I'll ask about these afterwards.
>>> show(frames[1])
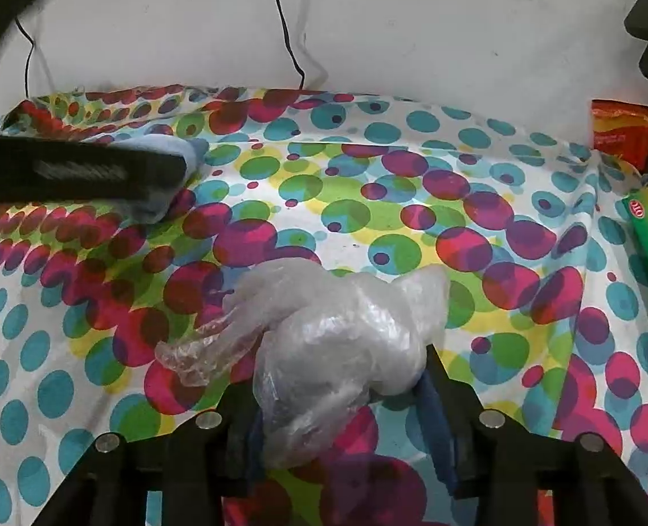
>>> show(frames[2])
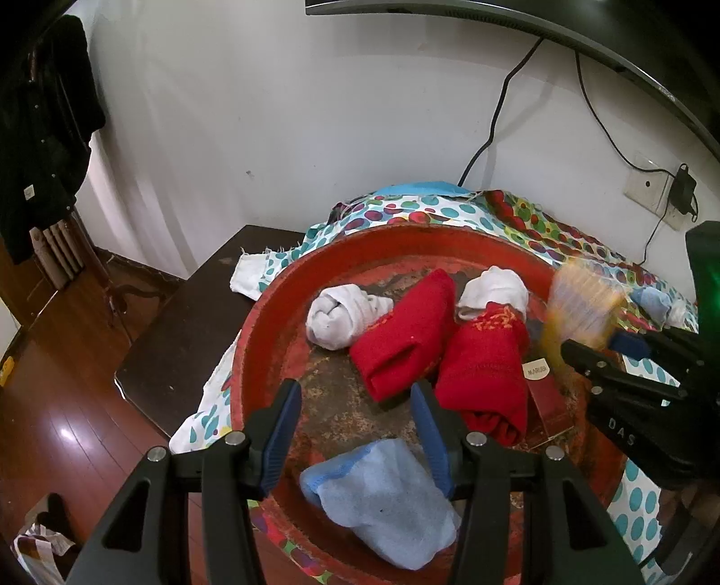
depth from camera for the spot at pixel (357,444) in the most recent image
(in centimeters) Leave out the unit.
17.2
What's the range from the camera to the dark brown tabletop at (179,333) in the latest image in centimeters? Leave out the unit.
42.1
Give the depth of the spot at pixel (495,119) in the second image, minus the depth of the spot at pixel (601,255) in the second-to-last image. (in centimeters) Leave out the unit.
14.0
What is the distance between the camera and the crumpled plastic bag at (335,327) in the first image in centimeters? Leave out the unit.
8.5
